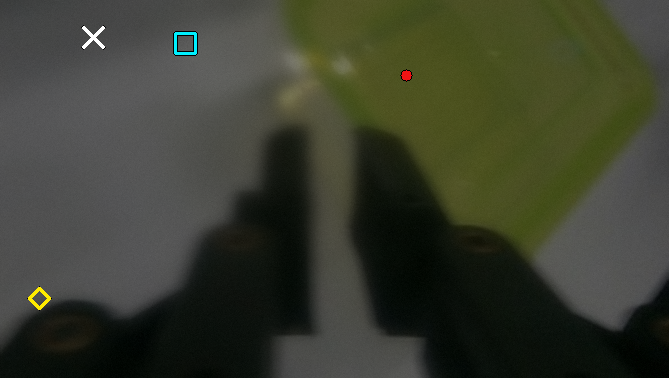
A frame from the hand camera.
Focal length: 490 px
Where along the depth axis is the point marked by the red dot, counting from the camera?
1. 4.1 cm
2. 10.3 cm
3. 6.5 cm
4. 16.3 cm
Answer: 4
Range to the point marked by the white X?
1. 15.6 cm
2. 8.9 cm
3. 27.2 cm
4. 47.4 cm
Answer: 1
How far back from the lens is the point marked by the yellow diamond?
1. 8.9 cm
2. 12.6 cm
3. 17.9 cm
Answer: 2
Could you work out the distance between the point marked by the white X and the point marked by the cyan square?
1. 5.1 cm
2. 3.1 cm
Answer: 2
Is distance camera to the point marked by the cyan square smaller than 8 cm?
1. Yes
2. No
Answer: 2
